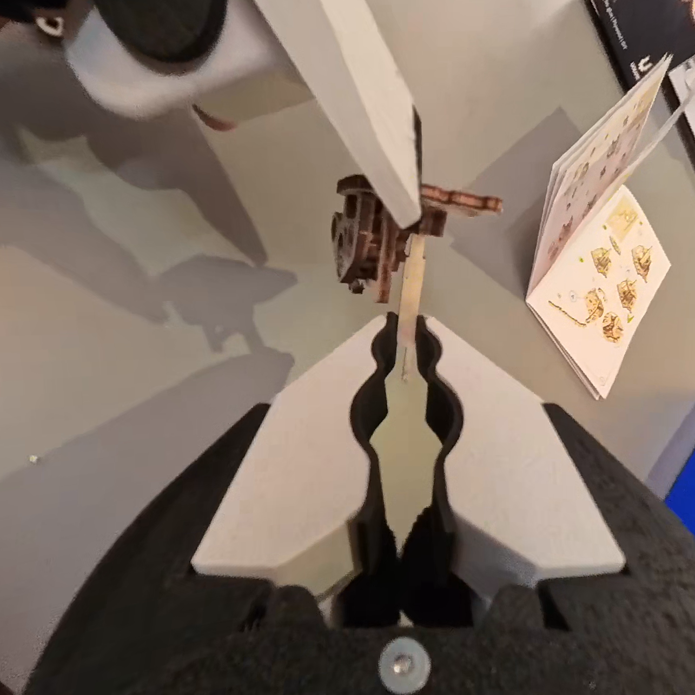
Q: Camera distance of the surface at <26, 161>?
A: Roughly 17.6 centimeters.
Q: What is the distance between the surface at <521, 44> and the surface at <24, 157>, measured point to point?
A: Roughly 30.9 centimeters.
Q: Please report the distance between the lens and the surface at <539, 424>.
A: Roughly 8.4 centimeters.
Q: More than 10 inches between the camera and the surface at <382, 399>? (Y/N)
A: N.
